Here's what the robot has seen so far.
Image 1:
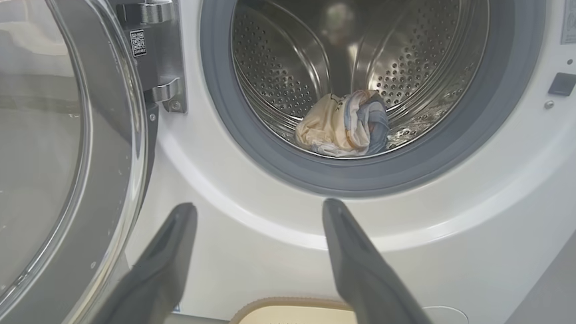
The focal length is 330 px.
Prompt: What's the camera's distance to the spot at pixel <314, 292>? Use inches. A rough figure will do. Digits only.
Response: 19

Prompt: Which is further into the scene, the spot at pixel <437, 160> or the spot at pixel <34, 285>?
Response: spot at pixel <437, 160>

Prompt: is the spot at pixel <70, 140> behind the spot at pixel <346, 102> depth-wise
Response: No

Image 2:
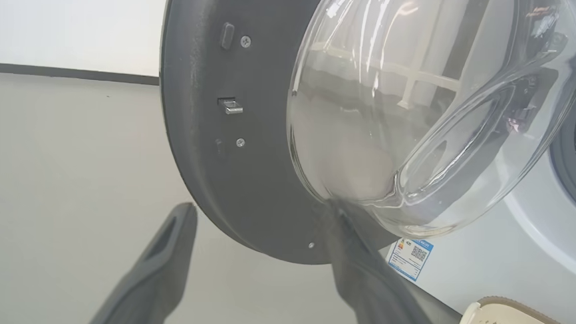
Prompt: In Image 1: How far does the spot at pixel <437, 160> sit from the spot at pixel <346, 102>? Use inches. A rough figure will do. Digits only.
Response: 7

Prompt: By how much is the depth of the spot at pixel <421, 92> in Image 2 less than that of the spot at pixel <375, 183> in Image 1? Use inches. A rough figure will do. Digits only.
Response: 6

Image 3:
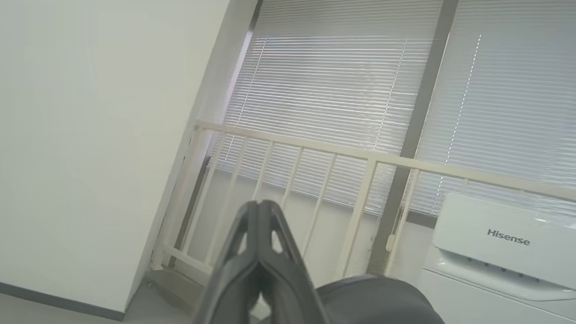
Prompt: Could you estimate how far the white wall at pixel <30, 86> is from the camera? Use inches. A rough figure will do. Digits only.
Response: 50

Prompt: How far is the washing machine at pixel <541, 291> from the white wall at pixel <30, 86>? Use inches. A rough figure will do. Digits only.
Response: 68

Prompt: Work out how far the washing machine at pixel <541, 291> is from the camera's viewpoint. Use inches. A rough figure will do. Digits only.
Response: 18

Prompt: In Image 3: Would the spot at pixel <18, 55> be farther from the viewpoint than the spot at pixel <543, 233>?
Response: Yes

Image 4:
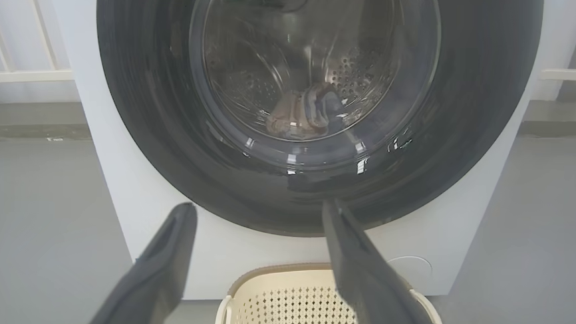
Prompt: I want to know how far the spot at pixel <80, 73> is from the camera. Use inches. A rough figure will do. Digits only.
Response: 16

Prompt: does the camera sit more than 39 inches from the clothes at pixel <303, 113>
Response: No

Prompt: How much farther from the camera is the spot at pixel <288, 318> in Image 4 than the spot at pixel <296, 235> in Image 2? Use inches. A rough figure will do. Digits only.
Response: 9

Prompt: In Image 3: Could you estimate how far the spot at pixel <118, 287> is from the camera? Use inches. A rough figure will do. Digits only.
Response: 59

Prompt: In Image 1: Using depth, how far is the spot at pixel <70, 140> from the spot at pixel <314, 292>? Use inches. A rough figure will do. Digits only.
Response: 15

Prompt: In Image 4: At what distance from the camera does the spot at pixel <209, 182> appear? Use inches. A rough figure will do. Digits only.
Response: 17

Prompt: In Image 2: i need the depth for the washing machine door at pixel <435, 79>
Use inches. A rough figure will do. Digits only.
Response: 10

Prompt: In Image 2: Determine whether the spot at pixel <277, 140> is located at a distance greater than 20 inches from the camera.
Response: No

